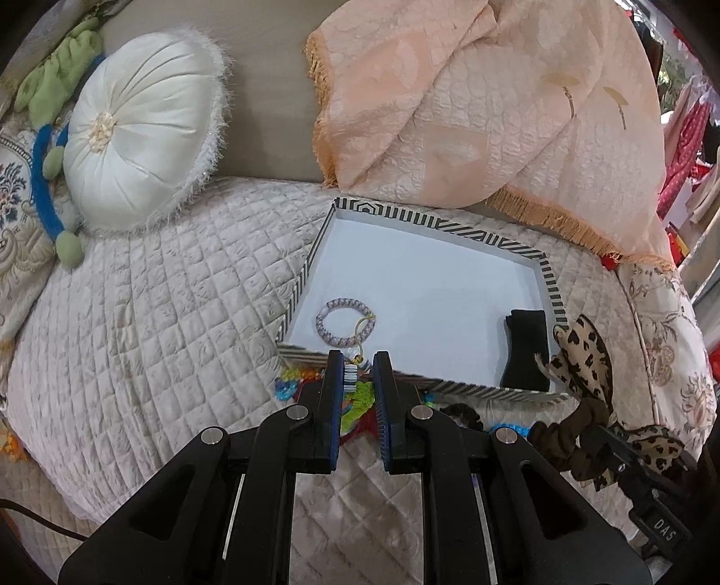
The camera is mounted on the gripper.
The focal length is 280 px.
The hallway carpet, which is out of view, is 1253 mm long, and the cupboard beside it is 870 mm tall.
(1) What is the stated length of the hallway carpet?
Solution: 1253 mm
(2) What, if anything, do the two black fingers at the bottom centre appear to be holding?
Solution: Nothing clearly visible
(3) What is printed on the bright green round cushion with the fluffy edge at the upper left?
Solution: The round cushion with the fluffy edge is white rather than bright green, and no print is visible on it.
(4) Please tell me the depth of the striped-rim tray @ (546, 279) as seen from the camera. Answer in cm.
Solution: 33.7
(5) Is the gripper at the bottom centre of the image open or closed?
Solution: Partly open
